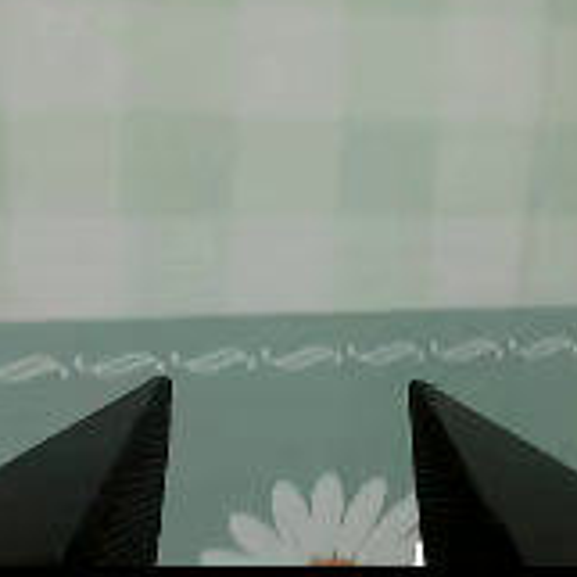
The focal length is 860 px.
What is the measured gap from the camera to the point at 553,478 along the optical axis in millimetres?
88

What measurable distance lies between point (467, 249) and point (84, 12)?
165mm

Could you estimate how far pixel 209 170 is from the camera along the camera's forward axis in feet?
1.002

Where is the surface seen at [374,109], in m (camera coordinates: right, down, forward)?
(0.031, -0.065, 0.312)

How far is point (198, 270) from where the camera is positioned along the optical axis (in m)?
0.315

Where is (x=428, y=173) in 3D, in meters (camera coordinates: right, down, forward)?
(0.053, -0.043, 0.323)

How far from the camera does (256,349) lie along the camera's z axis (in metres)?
0.328

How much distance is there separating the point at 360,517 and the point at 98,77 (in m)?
0.202

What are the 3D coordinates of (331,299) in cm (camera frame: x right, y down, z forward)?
(1.6, 0.4, 32.9)

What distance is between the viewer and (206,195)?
0.308 meters

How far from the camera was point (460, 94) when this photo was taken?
318 mm

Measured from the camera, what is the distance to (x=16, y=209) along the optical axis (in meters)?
0.295

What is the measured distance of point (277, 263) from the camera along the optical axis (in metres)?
0.320

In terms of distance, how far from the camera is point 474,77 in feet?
1.040

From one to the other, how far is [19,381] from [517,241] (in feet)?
0.644

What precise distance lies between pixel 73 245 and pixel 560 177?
18.7 cm

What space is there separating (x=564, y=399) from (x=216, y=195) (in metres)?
0.173

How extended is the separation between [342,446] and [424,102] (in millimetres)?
139
